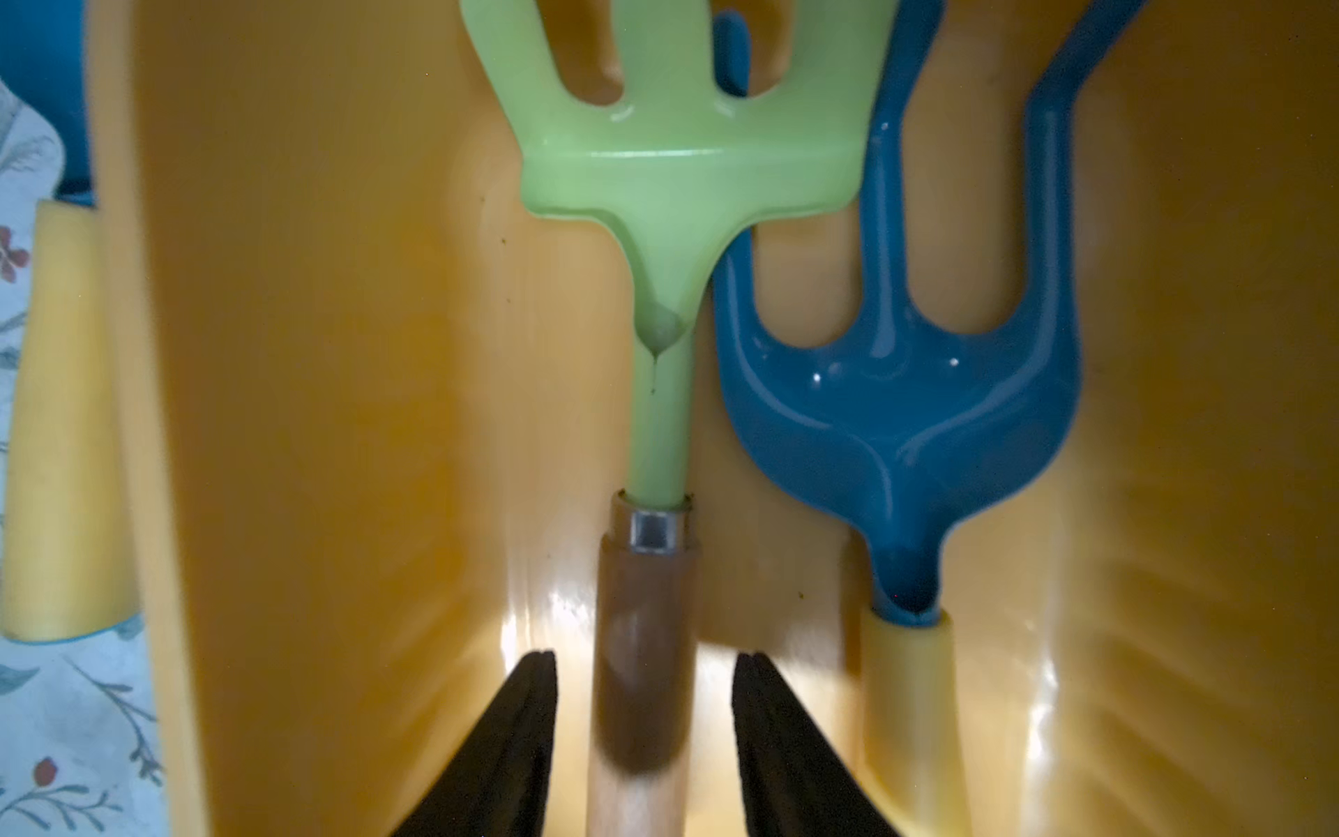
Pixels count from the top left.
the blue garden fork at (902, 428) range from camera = 4 inches
